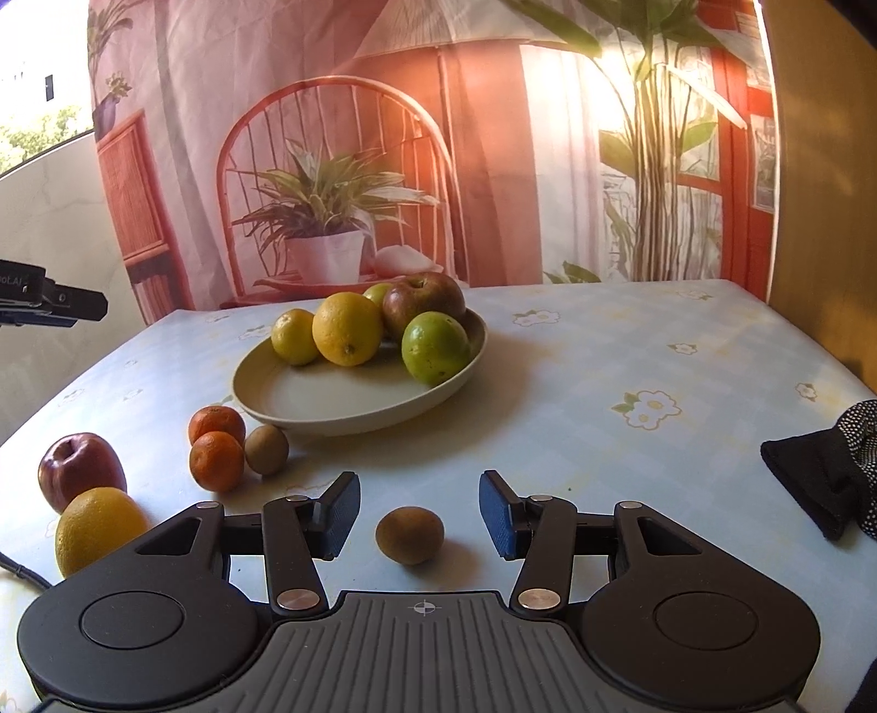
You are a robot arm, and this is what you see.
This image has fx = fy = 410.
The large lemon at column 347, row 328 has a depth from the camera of 28.9 cm.
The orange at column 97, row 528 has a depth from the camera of 13.5 cm.
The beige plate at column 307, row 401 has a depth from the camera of 29.0 cm.
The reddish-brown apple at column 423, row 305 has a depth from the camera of 29.1 cm.
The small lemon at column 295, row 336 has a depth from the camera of 32.0 cm.
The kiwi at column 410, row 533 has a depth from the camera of 15.5 cm.
